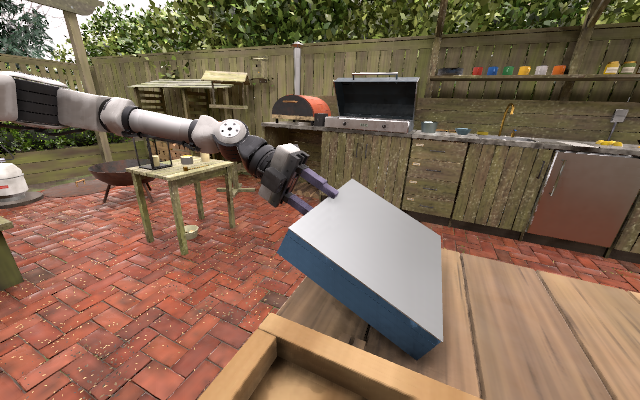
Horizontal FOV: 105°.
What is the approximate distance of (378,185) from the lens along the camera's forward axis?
2701mm

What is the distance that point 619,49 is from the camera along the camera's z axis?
2.177m

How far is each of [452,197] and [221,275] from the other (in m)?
2.167

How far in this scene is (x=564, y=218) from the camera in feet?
6.940

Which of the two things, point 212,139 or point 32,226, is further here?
point 32,226

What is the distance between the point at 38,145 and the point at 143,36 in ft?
11.717

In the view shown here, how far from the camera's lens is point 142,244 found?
203.7 cm

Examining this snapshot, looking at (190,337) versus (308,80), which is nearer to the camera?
(190,337)

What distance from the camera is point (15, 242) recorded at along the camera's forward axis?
198.7 cm

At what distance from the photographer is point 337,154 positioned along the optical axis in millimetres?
2787

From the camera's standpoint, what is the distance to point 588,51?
7.401ft

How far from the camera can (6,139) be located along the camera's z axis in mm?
2978

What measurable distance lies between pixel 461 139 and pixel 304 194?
6.107 ft

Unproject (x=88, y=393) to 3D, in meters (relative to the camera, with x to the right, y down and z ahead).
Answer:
(-0.929, 0.777, 1.000)

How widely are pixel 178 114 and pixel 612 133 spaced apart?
5.830 m

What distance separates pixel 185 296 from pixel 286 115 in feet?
7.080

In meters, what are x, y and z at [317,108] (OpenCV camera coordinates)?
(-0.029, -1.059, 2.884)

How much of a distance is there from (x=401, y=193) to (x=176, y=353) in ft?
7.400

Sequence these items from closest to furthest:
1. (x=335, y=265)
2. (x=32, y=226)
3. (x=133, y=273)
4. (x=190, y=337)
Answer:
1. (x=335, y=265)
2. (x=190, y=337)
3. (x=133, y=273)
4. (x=32, y=226)

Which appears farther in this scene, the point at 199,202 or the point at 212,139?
the point at 199,202

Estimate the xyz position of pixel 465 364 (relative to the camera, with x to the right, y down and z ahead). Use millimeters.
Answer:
(176, 199, 301)

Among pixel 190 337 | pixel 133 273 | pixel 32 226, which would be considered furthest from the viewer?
pixel 32 226

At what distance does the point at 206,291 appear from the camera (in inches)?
61.36
